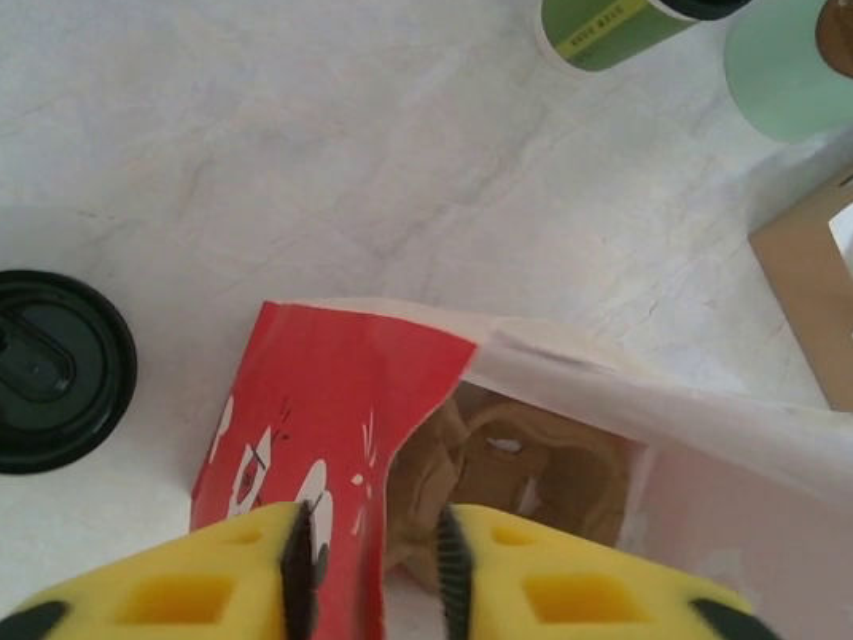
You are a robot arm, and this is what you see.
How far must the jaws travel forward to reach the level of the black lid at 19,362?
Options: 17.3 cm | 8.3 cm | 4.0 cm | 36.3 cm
17.3 cm
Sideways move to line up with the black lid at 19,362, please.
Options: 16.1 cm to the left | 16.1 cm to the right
16.1 cm to the left
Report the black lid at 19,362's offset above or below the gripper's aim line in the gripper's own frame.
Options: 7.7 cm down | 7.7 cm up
7.7 cm down
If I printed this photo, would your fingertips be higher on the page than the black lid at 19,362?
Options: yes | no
no
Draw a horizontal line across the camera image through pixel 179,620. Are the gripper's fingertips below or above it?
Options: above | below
above
